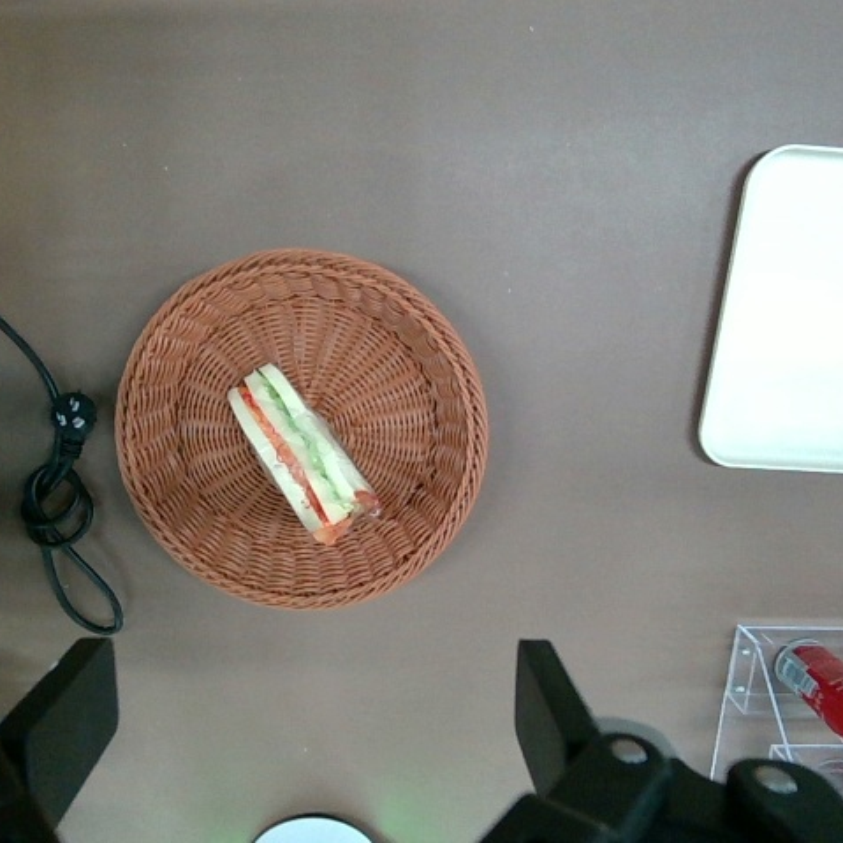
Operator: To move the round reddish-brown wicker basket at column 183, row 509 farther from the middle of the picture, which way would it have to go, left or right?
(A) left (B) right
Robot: A
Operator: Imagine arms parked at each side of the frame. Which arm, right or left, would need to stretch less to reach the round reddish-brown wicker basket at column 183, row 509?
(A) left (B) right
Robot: A
